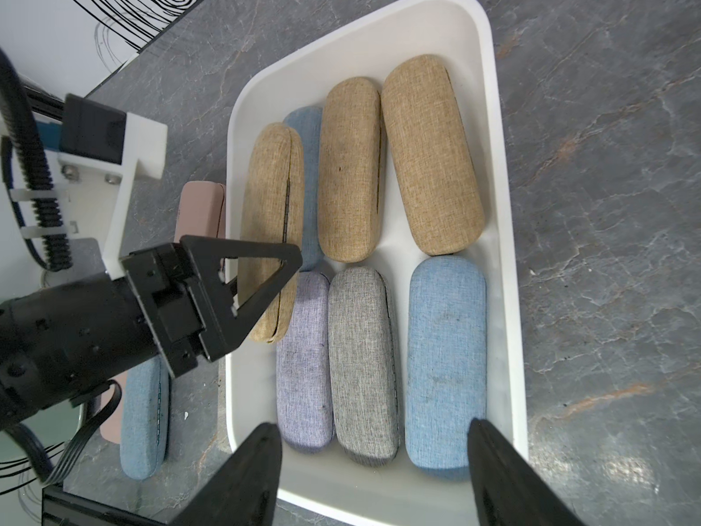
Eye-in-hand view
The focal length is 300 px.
fingertip advance needed to reach the woven grey case at pixel (360,302) (millimeters):
153
fingertip advance needed to reach the lilac fabric case at pixel (303,386) (millimeters):
137
fingertip advance needed to reach the blue case at pixel (446,358) (millimeters):
110
